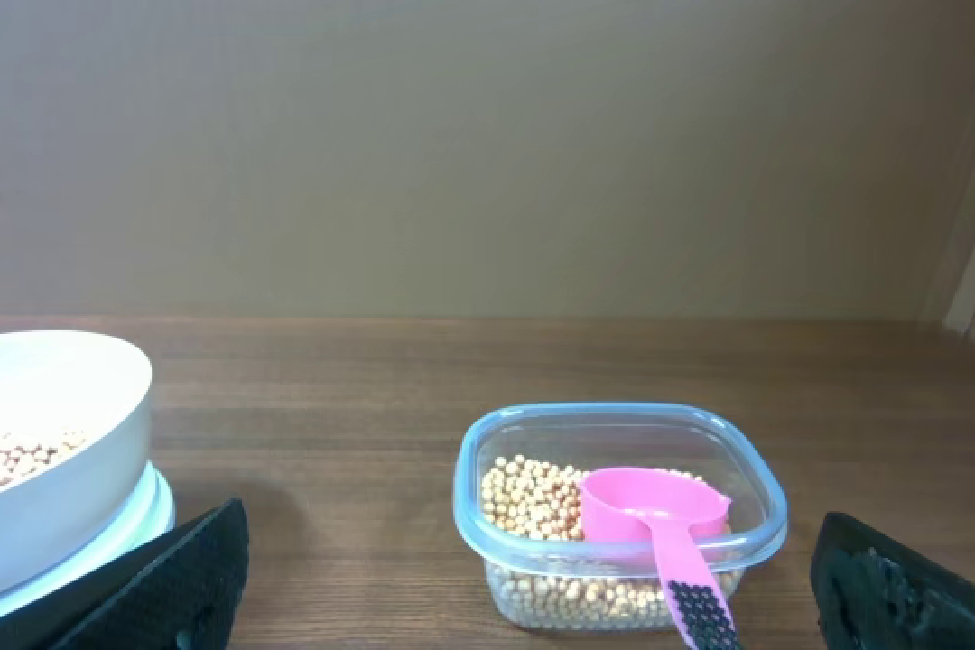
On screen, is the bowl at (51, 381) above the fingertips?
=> Yes.
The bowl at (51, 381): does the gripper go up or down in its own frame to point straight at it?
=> Down.
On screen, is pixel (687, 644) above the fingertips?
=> No.
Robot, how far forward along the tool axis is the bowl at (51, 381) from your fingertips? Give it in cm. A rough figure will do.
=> 22 cm.
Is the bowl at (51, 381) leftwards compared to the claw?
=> Yes.
